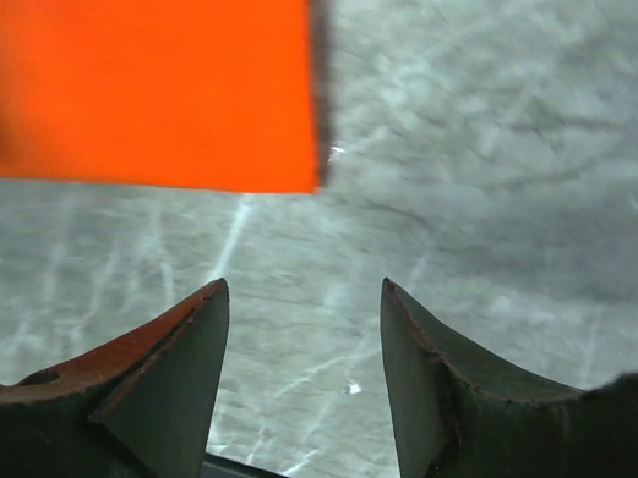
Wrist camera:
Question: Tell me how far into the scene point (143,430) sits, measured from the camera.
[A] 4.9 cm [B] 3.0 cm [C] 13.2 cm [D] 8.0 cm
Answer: [D]

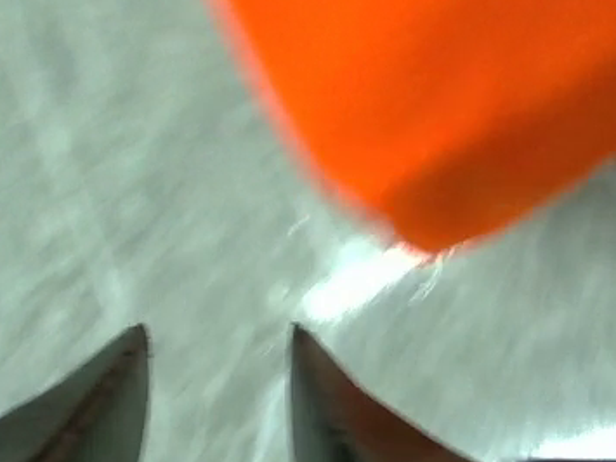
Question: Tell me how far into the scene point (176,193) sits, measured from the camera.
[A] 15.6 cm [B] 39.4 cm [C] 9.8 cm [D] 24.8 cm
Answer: [D]

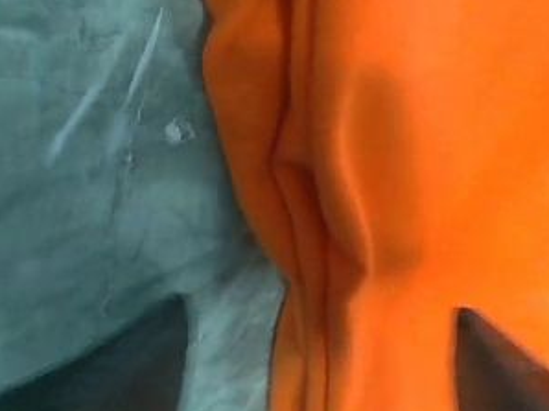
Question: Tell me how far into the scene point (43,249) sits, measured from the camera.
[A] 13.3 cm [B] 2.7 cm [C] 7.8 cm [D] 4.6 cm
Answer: [A]

